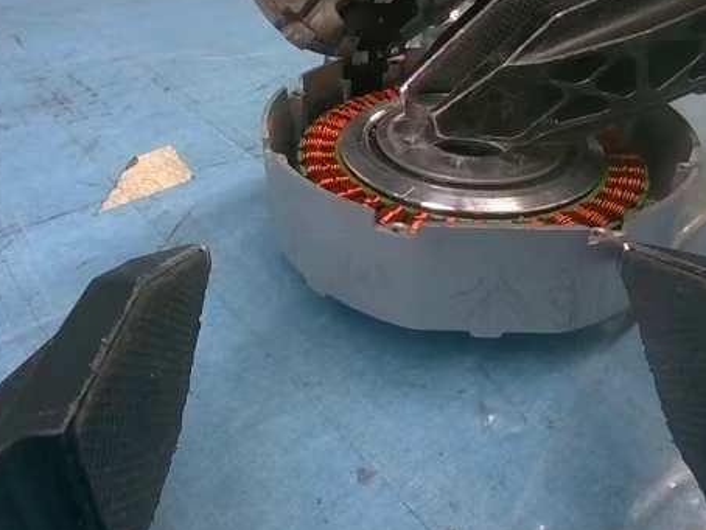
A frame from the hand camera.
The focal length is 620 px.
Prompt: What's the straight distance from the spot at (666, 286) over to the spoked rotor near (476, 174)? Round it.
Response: approximately 5 cm

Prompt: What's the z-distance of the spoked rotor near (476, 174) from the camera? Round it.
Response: approximately 13 cm

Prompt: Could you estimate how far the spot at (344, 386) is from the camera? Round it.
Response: approximately 12 cm

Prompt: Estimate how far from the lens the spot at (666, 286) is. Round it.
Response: approximately 9 cm

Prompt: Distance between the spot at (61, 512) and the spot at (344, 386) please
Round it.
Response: approximately 6 cm

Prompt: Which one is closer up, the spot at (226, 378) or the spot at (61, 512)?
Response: the spot at (61, 512)

